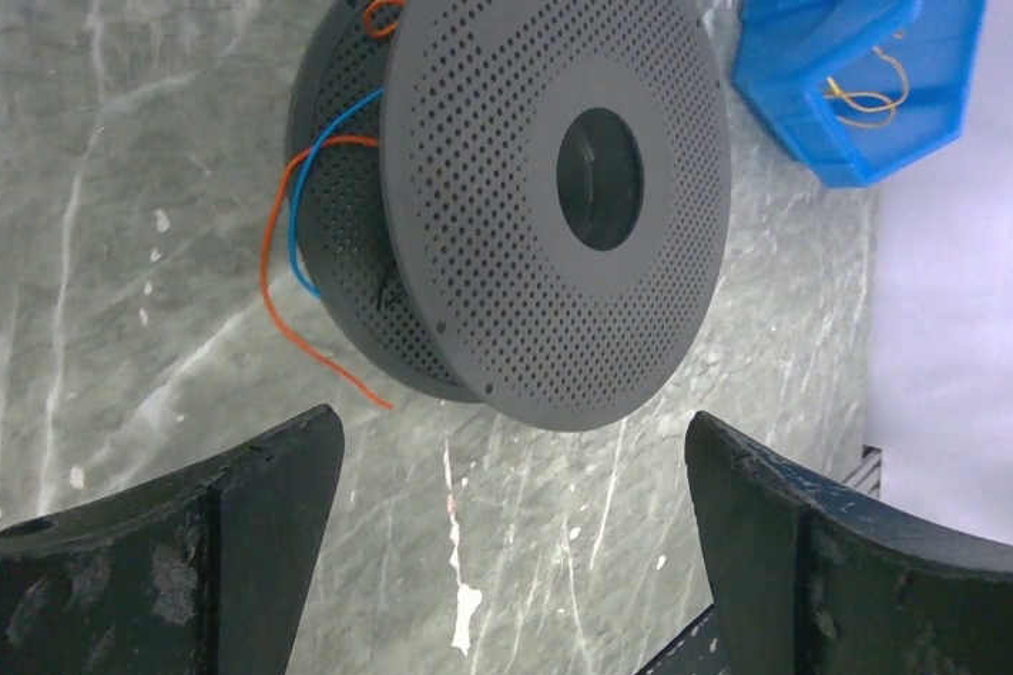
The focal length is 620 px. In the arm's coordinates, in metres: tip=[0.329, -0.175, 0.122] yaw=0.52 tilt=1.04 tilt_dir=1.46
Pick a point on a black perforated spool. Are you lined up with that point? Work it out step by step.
Black perforated spool: pixel (560, 312)
Going straight down, the gripper lands at: (299, 363)
Offset right in the image ≈ 0.068 m
Offset up in the image ≈ 0.021 m
Image right, in the arm's axes = (cos(yaw), sin(yaw)) = (cos(0.52), sin(0.52)) = (0.868, 0.497)
Image up, in the arm's axes = (-sin(yaw), cos(yaw)) = (-0.497, 0.868)
Move = offset right × image right + offset up × image up = 0.068 × (0.868, 0.497) + 0.021 × (-0.497, 0.868) = (0.049, 0.052) m
Target = tip + move = (0.329, -0.175) + (0.049, 0.052) = (0.378, -0.123) m
Distance to move = √(0.049² + 0.052²) = 0.071 m
Lined up (within 0.02 m)? 0.071 ≥ 0.02, so no
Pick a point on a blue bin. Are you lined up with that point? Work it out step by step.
Blue bin: pixel (811, 42)
Going straight down, the gripper lands at: (299, 363)
Offset right in the image ≈ 0.298 m
Offset up in the image ≈ 0.178 m
Image right, in the arm's axes = (cos(yaw), sin(yaw)) = (cos(0.52), sin(0.52)) = (0.868, 0.497)
Image up, in the arm's axes = (-sin(yaw), cos(yaw)) = (-0.497, 0.868)
Move = offset right × image right + offset up × image up = 0.298 × (0.868, 0.497) + 0.178 × (-0.497, 0.868) = (0.170, 0.303) m
Target = tip + move = (0.329, -0.175) + (0.170, 0.303) = (0.499, 0.128) m
Distance to move = √(0.170² + 0.303²) = 0.347 m
Lined up (within 0.02 m)? 0.347 ≥ 0.02, so no
